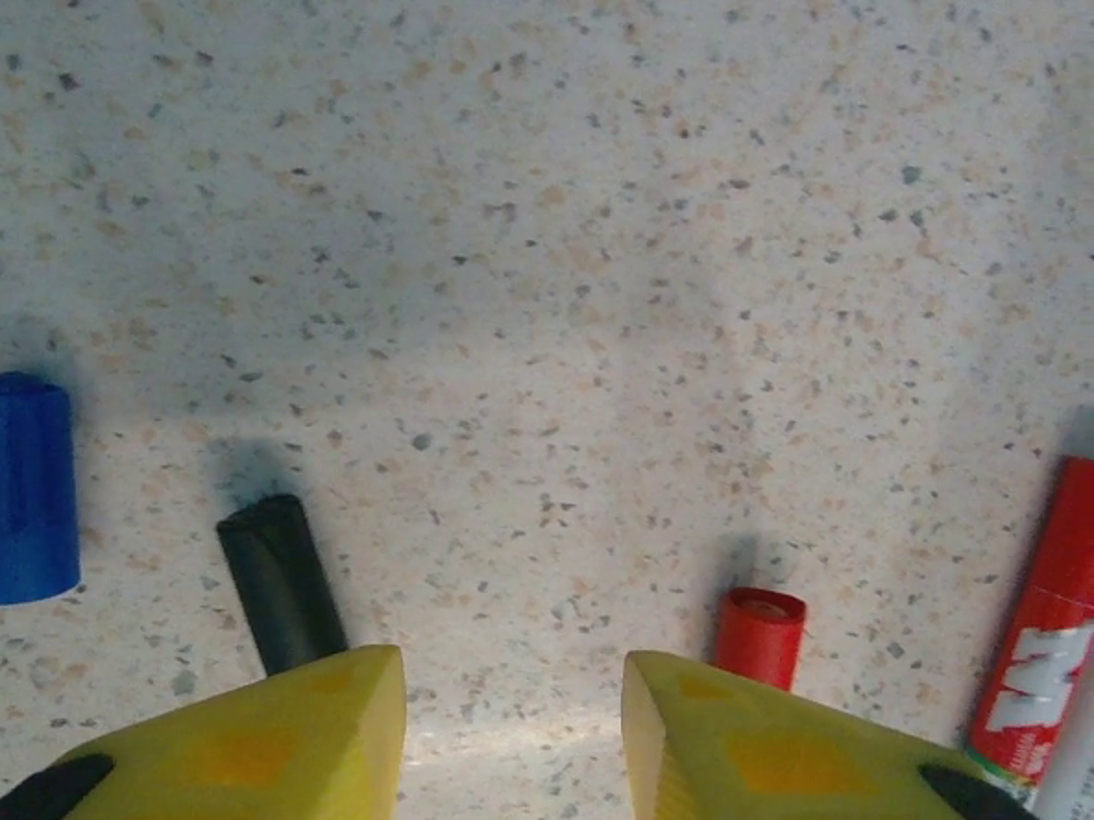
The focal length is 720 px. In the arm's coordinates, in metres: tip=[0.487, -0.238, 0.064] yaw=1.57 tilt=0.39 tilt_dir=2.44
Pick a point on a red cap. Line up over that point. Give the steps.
Red cap: pixel (758, 636)
Going straight down, the gripper lands at: (451, 559)
Offset right in the picture ≈ 0.058 m
Offset up in the picture ≈ -0.016 m
Picture right, in the arm's axes = (cos(yaw), sin(yaw)) = (cos(1.57), sin(1.57)) = (0.001, 1.000)
Picture up, in the arm's axes = (-sin(yaw), cos(yaw)) = (-1.000, 0.001)
Move = offset right × picture right + offset up × picture up = 0.058 × (0.001, 1.000) + (-0.016) × (-1.000, 0.001) = (0.016, 0.058) m
New position = tip + move = (0.487, -0.238) + (0.016, 0.058) = (0.503, -0.180) m
Distance to move = √(0.016² + 0.058²) = 0.060 m
Already lined up (within 0.02 m)? 0.060 ≥ 0.02, so no
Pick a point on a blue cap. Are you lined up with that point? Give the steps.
Blue cap: pixel (15, 416)
Going straight down, the gripper lands at: (451, 559)
Offset right in the picture ≈ -0.068 m
Offset up in the picture ≈ 0.033 m
Picture right, in the arm's axes = (cos(yaw), sin(yaw)) = (cos(1.57), sin(1.57)) = (0.001, 1.000)
Picture up, in the arm's axes = (-sin(yaw), cos(yaw)) = (-1.000, 0.001)
Move = offset right × picture right + offset up × picture up = -0.068 × (0.001, 1.000) + 0.033 × (-1.000, 0.001) = (-0.033, -0.068) m
New position = tip + move = (0.487, -0.238) + (-0.033, -0.068) = (0.454, -0.306) m
Distance to move = √((-0.033)² + (-0.068)²) = 0.076 m
Lined up (within 0.02 m)? 0.076 ≥ 0.02, so no
